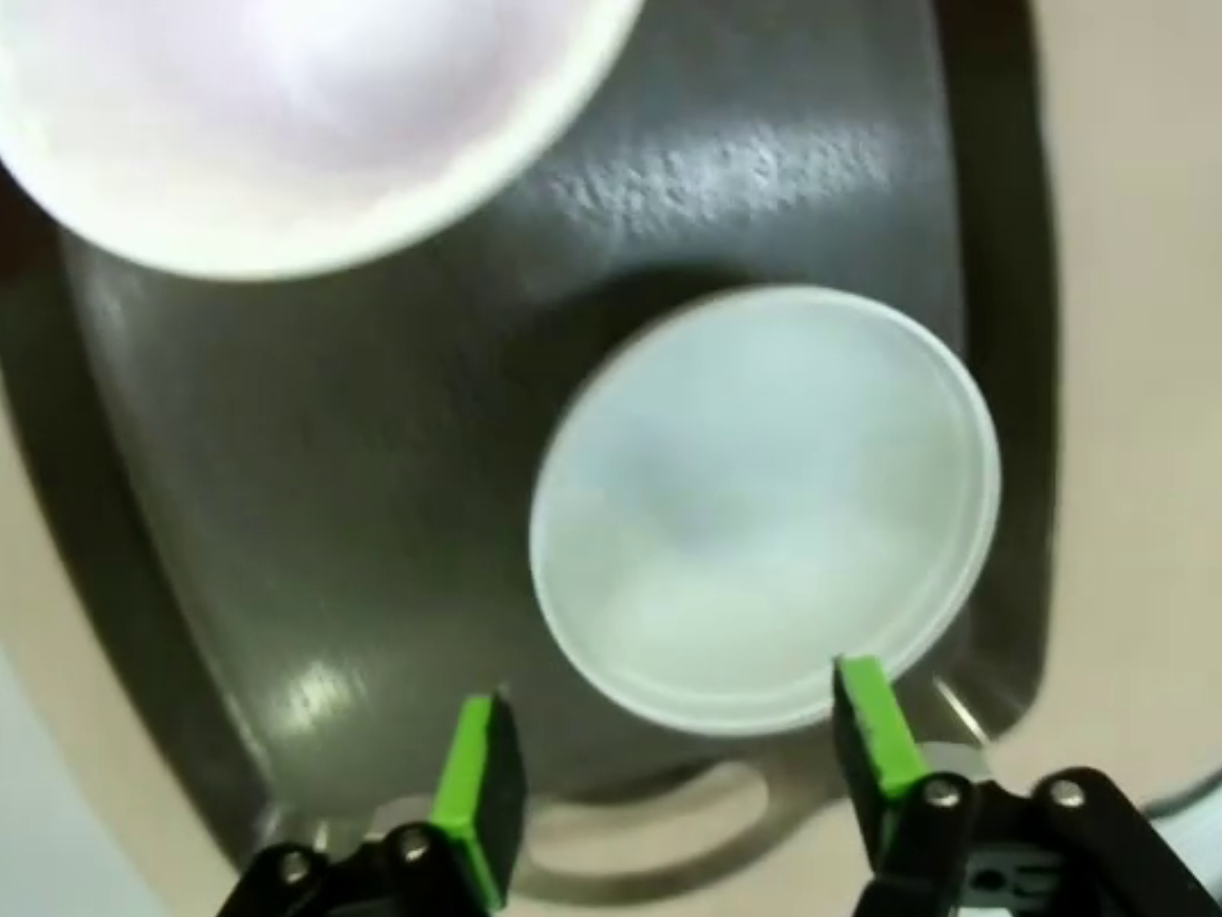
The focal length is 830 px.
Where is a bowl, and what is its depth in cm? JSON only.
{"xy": [767, 502], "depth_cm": 23.3}
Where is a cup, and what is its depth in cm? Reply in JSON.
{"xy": [302, 23], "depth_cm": 17.8}
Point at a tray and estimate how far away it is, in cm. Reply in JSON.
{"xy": [370, 518], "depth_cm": 22.0}
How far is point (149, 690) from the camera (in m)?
0.202
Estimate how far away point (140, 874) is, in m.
0.245
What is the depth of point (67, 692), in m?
0.219
